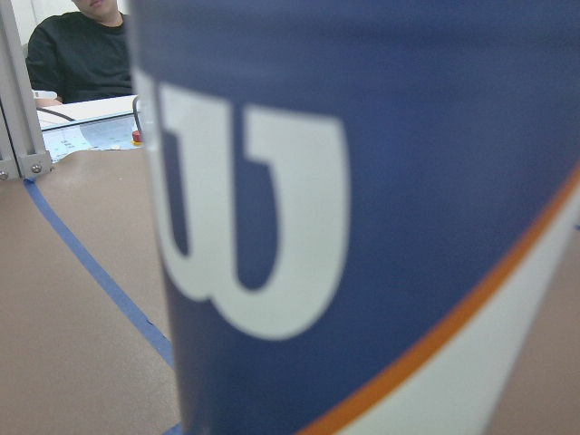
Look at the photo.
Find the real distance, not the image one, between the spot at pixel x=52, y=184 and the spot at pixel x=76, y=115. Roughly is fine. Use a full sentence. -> The Euclidean distance from the spot at pixel x=52, y=184 to the spot at pixel x=76, y=115 measures 60 centimetres.
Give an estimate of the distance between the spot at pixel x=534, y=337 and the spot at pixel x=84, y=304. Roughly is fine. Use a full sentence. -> A string stretched from the spot at pixel x=534, y=337 to the spot at pixel x=84, y=304 would measure 31 centimetres.
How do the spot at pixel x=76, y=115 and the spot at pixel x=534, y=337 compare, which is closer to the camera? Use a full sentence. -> Of the spot at pixel x=76, y=115 and the spot at pixel x=534, y=337, the camera is closer to the spot at pixel x=534, y=337.
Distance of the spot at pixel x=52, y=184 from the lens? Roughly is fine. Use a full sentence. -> From the viewpoint of this photo, the spot at pixel x=52, y=184 is 46 centimetres away.
